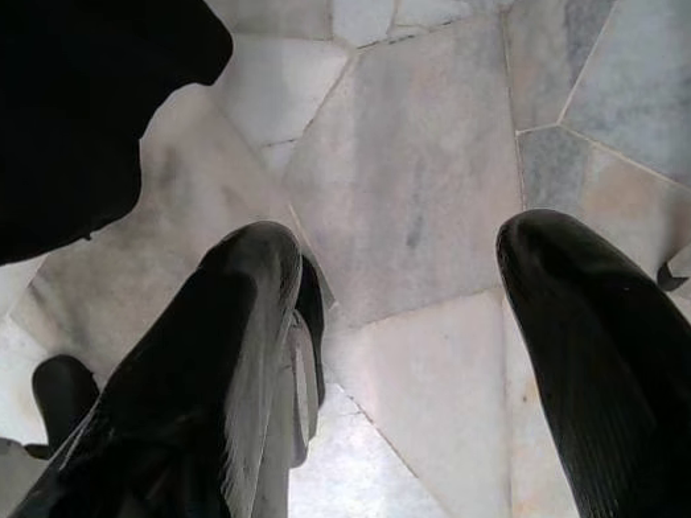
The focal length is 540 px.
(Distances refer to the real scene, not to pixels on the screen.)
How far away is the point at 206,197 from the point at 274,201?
8.1 centimetres

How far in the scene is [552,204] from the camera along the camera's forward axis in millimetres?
645

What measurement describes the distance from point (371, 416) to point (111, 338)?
33.1 cm

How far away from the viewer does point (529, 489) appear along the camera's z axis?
657mm

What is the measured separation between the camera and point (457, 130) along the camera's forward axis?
25.17 inches

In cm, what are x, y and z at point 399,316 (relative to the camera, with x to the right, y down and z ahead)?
(6.5, 6.9, 64.4)

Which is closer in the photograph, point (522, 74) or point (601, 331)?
point (601, 331)

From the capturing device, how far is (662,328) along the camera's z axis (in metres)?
0.062

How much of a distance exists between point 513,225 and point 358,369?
22.23 inches

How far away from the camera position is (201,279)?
0.077 meters

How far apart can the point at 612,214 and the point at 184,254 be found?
1.718 feet

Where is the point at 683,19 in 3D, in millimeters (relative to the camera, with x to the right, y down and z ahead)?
(410, -290, 638)

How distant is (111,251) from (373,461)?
1.340ft

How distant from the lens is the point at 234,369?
6.2cm

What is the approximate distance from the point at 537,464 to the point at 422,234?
32.1 cm

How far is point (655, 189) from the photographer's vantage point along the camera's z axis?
0.646 meters

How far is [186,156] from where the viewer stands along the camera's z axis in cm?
63.2

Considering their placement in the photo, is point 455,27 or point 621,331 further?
point 455,27

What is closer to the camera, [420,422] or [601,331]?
[601,331]

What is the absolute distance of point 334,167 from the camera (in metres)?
0.638

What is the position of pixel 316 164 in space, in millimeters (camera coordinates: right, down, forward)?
(-36, -114, 638)
